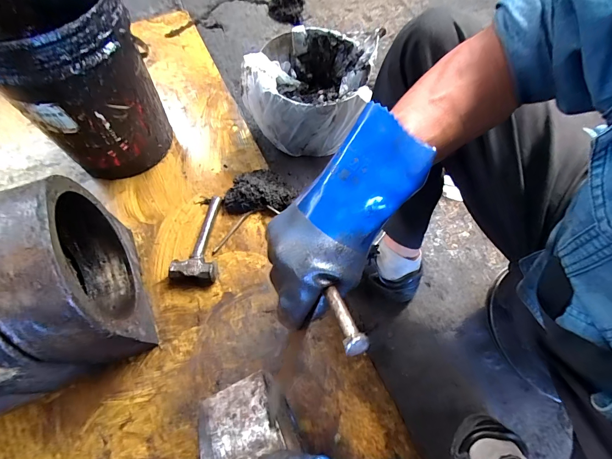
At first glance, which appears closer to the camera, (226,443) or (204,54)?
(226,443)

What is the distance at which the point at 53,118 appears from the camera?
0.636 metres

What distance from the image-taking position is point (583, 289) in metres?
0.292

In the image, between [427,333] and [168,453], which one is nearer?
[168,453]

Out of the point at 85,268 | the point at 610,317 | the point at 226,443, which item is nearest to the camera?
the point at 610,317

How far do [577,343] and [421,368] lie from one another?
404 millimetres

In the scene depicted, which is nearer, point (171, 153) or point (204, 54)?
point (171, 153)

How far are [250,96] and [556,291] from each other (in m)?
0.713

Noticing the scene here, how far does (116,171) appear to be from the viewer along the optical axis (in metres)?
0.813

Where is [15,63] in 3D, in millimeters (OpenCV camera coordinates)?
(-481, -275, 520)

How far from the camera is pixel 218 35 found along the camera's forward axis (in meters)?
1.125

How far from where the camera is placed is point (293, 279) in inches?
10.19

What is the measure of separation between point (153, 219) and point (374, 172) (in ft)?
2.263

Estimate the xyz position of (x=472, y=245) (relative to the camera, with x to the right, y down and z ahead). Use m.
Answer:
(0.413, 0.039, 0.777)

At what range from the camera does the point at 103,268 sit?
66.4 centimetres

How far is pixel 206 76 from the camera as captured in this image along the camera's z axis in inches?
39.93

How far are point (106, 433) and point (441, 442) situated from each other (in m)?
0.621

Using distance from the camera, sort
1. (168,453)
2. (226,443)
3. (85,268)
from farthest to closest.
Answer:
1. (85,268)
2. (168,453)
3. (226,443)

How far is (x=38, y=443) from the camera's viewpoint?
57.4 centimetres

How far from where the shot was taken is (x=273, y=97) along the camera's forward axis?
0.739 m

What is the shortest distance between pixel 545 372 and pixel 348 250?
0.519 metres

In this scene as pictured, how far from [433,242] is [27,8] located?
1.055 m

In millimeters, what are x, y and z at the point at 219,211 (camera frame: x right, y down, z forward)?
(-217, -45, 788)
